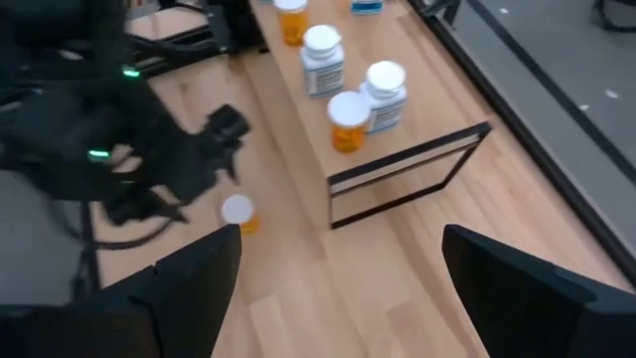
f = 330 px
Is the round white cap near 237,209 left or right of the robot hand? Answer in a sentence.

Aligning the TCP with the round white cap near 237,209 requires a shift to the left.

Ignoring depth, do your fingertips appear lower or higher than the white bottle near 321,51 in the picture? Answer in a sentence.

The fingertips are lower in the picture.

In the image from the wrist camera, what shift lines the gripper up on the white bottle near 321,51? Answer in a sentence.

Lining the jaws up with the white bottle near 321,51 requires a translation of 0.5cm to the left and 6.5cm up.

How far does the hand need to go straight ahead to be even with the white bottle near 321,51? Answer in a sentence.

Ignoring sideways offset, the white bottle near 321,51 is ahead of the fingertips along the gripper's axis by 29.6cm.

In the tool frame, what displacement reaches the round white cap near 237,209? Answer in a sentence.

Using the gripper's own axes, the move from the fingertips to the round white cap near 237,209 is 12.8cm to the left, 15.3cm down and 34.1cm forward.

